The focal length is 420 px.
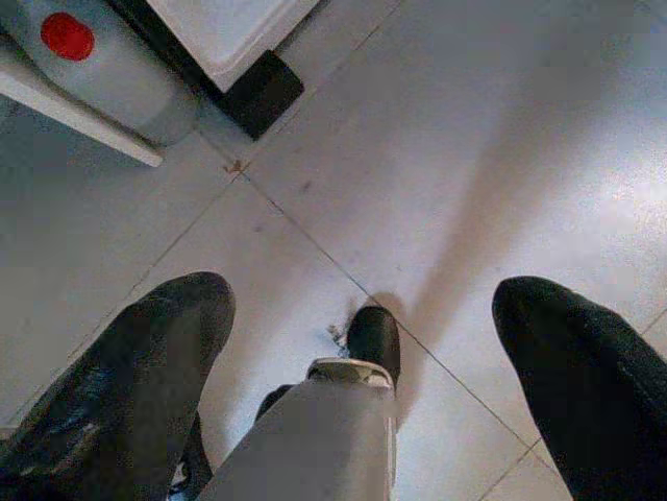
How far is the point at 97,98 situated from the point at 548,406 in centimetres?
57.5

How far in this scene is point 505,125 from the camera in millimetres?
605

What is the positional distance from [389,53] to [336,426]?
580 millimetres

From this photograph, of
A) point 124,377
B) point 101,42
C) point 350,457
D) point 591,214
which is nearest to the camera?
point 124,377

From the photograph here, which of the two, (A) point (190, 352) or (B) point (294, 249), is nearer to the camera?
(A) point (190, 352)

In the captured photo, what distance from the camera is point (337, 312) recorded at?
62.3cm

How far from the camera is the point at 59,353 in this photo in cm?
68.1

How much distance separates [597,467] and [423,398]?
1.862 feet

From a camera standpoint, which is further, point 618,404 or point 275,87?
point 275,87

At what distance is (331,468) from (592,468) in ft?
0.336

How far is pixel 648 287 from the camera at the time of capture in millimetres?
578

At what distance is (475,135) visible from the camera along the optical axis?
1.997ft

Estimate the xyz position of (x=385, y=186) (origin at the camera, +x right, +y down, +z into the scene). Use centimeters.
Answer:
(7.5, -8.7, 62.1)

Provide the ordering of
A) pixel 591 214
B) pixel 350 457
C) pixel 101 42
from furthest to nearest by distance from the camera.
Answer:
pixel 591 214 > pixel 101 42 > pixel 350 457

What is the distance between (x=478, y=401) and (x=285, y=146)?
46.5cm

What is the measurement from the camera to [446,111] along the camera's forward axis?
2.017ft

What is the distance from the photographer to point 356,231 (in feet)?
2.047

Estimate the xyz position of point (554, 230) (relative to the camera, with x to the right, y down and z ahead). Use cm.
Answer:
(31.1, -2.2, 59.3)

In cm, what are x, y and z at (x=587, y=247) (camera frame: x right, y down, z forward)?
(35.5, 0.3, 58.9)

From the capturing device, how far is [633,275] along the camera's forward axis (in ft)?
1.906

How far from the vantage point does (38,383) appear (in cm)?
68.4

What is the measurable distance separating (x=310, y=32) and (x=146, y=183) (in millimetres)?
346
